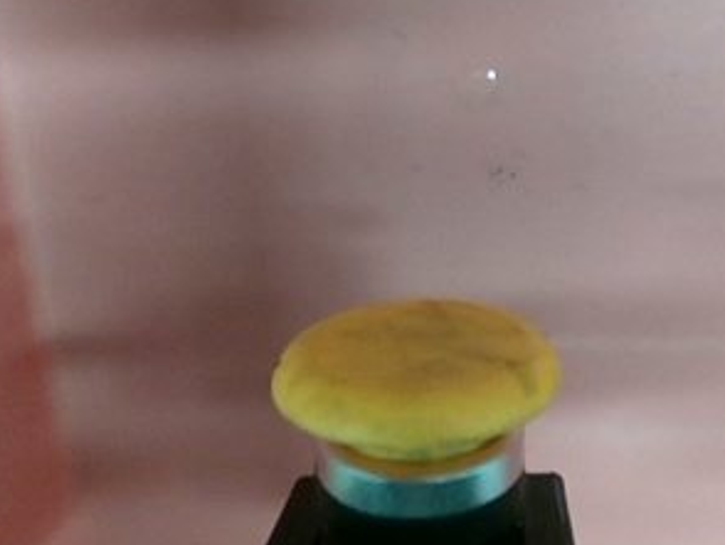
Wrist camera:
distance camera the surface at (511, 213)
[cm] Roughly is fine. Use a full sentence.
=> The surface at (511, 213) lies at roughly 21 cm from the camera.
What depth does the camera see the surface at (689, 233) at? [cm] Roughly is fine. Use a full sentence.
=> From the lens, the surface at (689, 233) is about 21 cm away.
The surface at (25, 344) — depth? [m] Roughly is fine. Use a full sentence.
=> The depth of the surface at (25, 344) is 0.24 m.
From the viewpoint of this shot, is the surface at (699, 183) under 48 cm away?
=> yes
